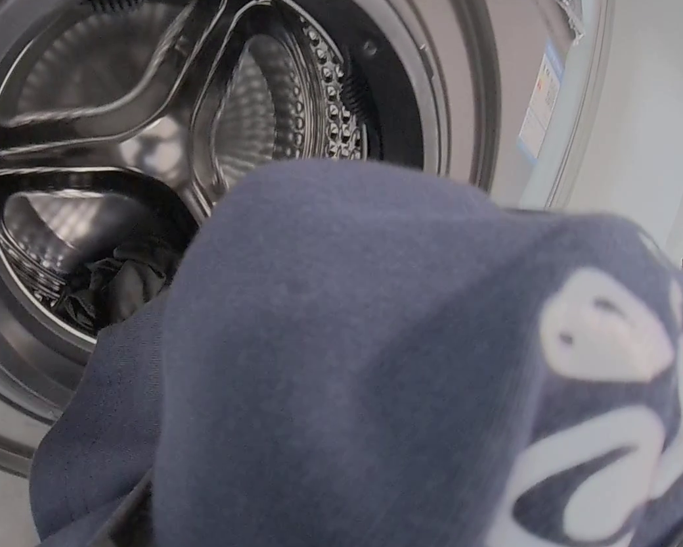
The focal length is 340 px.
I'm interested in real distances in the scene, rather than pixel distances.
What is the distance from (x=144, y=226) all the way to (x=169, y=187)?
6.7 cm

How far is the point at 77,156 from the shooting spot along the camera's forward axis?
302mm

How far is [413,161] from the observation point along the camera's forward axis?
0.244 m

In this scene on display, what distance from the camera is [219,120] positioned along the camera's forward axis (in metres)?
0.399

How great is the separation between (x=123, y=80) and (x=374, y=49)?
1.001 feet

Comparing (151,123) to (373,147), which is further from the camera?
(151,123)

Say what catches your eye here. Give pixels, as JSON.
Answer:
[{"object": "garment", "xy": [391, 402]}]

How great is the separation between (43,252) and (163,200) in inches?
7.32

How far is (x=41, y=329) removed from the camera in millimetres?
172

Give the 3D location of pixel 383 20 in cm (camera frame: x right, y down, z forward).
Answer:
(3.1, -13.4, 16.1)

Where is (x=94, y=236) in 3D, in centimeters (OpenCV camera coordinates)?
(-32.2, -4.7, 36.9)

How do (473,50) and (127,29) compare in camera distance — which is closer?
(473,50)

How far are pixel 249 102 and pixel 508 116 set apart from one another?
32.6cm

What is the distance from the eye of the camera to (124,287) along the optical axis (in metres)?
0.277

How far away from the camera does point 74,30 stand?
0.249m

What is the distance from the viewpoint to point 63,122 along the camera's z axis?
27.6cm

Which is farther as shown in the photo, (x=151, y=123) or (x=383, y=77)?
(x=151, y=123)

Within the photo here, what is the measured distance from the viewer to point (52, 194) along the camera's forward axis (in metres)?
0.307
